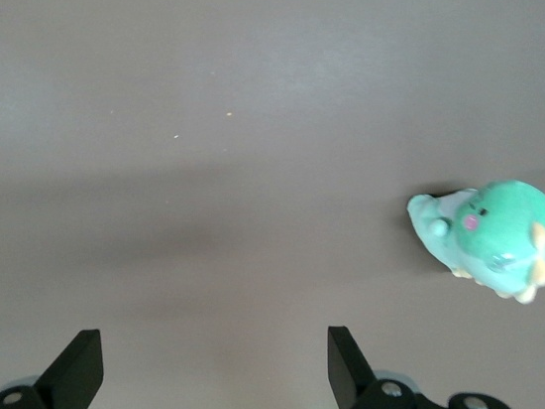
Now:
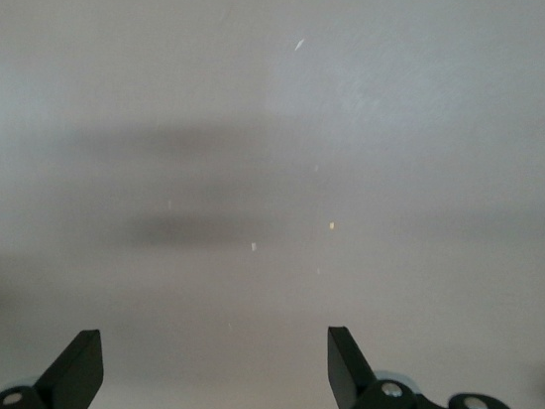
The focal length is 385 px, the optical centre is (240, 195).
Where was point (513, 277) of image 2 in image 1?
[361, 137]
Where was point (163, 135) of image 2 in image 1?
[101, 60]
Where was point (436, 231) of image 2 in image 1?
[303, 109]
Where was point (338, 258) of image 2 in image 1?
[237, 138]
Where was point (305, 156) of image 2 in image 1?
[204, 64]
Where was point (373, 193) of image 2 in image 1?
[254, 86]
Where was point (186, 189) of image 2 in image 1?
[123, 98]
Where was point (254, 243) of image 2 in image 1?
[176, 134]
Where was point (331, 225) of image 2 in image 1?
[229, 113]
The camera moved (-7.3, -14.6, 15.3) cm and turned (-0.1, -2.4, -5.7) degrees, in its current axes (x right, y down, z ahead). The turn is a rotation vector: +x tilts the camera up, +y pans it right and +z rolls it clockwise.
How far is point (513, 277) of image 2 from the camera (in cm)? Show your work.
Same point in image 1: (361, 137)
Lens distortion: small
With the camera's turn undone = (361, 137) rotated by (0.1, 2.4, 5.7) degrees = (384, 149)
Disparity in x = 384 - 513 = -129 px
Pixels from centre = 384 - 240 = 144 px
Depth = (focal length * move right - pixels from centre * move ahead) / disparity = (385 * (-7.3) - 144 * 15.3) / (-129) = (-2810.5 - 2203.2) / (-129) = -5013.7 / (-129) = 38.9 cm
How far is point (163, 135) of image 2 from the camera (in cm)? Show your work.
Same point in image 1: (101, 60)
Lens distortion: small
With the camera's turn undone = (101, 60) rotated by (0.1, 2.4, 5.7) degrees = (133, 49)
Disparity in y = 49 - 135 = -86 px
Pixels from centre = 49 - 195 = -146 px
Depth = (focal length * move down - pixels from centre * move ahead) / disparity = (385 * (-14.6) - (-146) * 15.3) / (-86) = (-5621 - (-2233.8)) / (-86) = -3387.2 / (-86) = 39.4 cm
